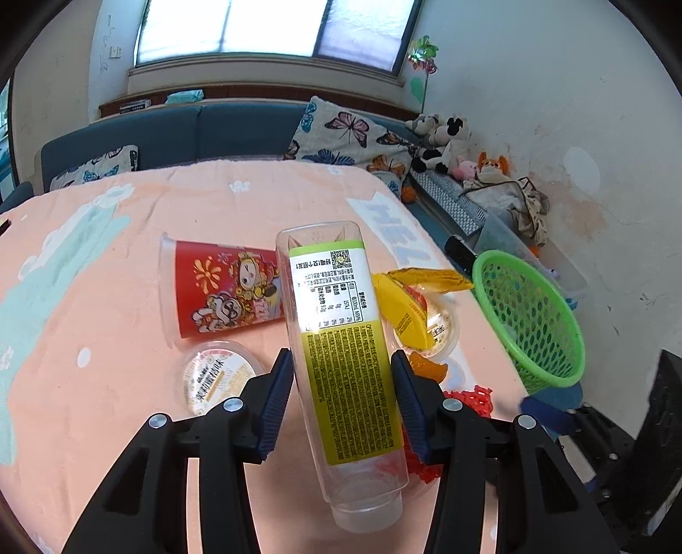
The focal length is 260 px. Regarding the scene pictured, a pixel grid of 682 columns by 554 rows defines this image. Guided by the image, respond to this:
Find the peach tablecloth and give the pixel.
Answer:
(106, 298)

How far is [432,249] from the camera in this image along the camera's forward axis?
1.261ft

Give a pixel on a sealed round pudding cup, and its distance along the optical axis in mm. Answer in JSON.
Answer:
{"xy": [217, 374], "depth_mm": 154}

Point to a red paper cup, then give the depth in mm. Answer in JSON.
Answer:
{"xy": [221, 294], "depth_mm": 169}

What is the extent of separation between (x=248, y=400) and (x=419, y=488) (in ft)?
0.54

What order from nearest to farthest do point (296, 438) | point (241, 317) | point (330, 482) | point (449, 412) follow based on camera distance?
1. point (449, 412)
2. point (330, 482)
3. point (296, 438)
4. point (241, 317)

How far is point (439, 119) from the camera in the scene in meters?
1.18

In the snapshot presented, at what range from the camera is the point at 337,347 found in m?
0.11

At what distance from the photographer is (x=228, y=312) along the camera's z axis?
6.95 inches

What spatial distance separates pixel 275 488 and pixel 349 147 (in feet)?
3.93

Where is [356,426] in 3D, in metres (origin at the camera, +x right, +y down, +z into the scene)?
(0.007, 0.057, 0.098)

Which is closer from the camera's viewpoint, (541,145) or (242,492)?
(242,492)

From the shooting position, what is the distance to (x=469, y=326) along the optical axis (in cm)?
28.6

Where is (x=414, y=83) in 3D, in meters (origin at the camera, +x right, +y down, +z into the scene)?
(0.472, -1.298, 1.222)

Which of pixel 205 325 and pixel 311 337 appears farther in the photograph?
pixel 205 325

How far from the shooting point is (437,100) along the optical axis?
1.21m

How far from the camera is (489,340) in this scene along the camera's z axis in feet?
0.91

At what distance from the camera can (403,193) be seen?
119.8cm

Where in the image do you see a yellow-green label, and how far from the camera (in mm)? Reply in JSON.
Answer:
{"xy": [345, 353], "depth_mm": 106}

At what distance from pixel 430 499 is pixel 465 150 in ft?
4.56

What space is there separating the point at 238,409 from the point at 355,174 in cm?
54.2

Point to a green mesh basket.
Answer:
(533, 315)
